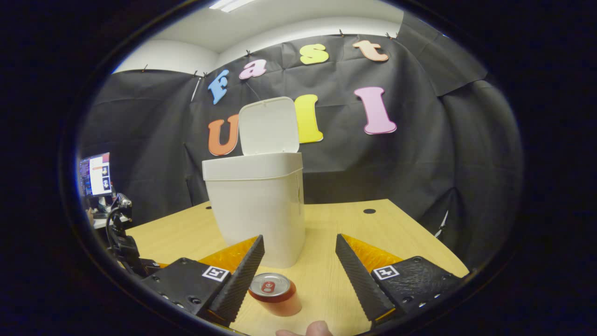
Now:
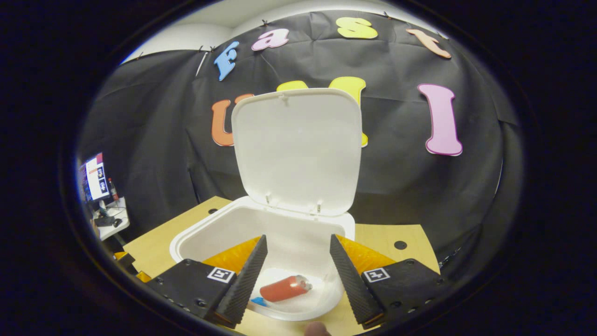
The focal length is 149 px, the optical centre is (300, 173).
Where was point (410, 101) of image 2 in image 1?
[350, 103]
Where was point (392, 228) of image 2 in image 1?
[361, 204]
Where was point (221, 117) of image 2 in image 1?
[216, 133]
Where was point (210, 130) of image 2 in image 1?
[207, 144]
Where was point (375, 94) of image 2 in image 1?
[325, 104]
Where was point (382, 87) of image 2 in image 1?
[329, 98]
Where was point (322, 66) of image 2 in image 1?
[289, 89]
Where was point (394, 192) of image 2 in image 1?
[351, 169]
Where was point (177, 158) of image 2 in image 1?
[177, 168]
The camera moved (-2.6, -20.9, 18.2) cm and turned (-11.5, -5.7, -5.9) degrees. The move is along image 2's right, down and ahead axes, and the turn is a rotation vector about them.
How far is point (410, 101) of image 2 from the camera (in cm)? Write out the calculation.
Same point in image 1: (350, 103)
Lens distortion: too large to triangulate
Depth ≈ 35.5 cm
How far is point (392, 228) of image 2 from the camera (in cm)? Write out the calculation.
Same point in image 1: (361, 204)
Lens distortion: too large to triangulate
Depth ≈ 49.6 cm
